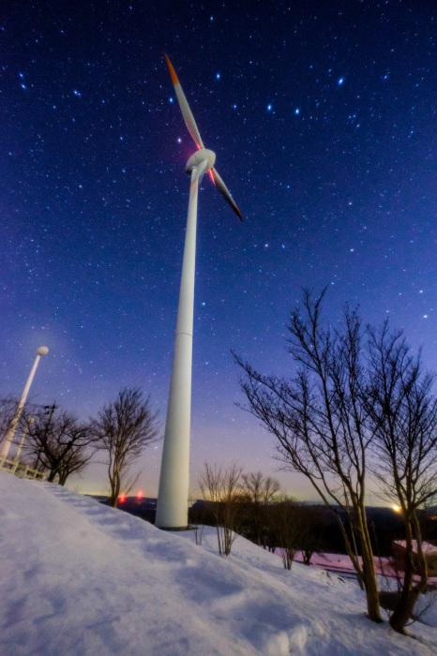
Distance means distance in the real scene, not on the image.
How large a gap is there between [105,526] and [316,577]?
47.7 ft

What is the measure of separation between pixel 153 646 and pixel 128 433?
49.2ft

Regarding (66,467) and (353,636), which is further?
(66,467)

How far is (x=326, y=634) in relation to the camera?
123 inches

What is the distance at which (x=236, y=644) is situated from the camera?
234cm

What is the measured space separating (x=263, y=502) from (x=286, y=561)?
17069 millimetres

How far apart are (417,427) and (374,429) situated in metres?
0.74

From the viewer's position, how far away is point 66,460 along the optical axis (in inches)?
904

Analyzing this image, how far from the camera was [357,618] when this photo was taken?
4266mm

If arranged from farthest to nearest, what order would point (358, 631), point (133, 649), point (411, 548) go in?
point (411, 548), point (358, 631), point (133, 649)

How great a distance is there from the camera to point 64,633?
1.93m

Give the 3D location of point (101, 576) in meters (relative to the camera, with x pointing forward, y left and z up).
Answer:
(2.92, 1.31, -2.80)

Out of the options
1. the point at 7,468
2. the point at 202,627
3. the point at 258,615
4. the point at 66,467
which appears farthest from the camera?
the point at 66,467

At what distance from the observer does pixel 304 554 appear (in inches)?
1075

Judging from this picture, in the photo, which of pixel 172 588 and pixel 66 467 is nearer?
pixel 172 588

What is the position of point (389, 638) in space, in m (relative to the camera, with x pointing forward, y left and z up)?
(3.78, -2.48, -4.51)

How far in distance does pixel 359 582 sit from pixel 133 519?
55.7 feet

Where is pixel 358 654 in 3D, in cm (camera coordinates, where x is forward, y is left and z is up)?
(302, -162, -379)

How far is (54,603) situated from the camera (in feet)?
7.45

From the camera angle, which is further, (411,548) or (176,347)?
(176,347)

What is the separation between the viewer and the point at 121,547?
416 centimetres

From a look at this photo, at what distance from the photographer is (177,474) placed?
34.0 ft

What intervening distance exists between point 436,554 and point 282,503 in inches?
599
